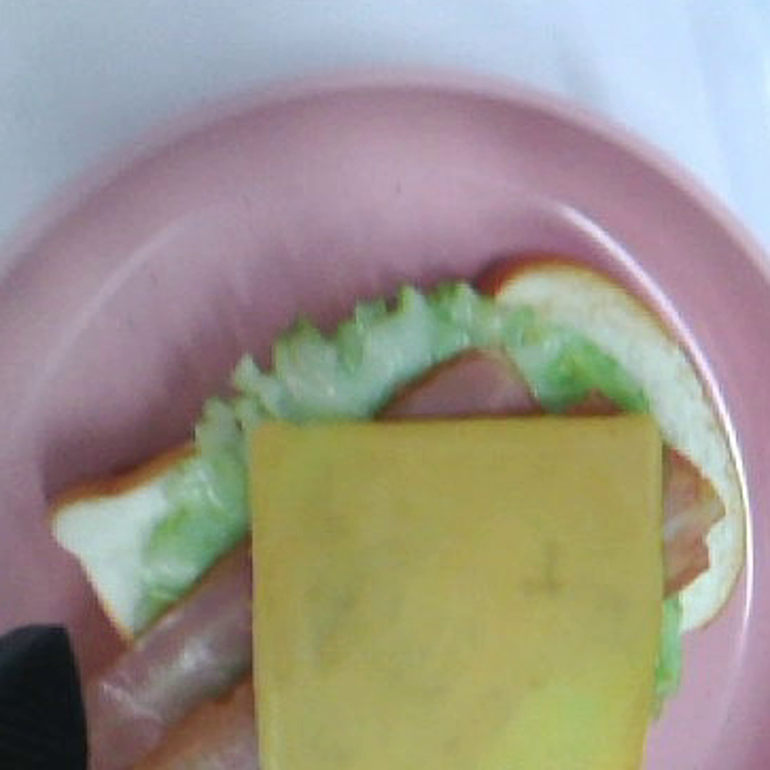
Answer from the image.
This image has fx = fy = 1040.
Query: After spinning the image half a turn, is the sandwich on the right-hand side?
Result: no
Query: If the camera swivels sideways, in which direction, right or left, does the sandwich get centred before it is lost?
Result: right
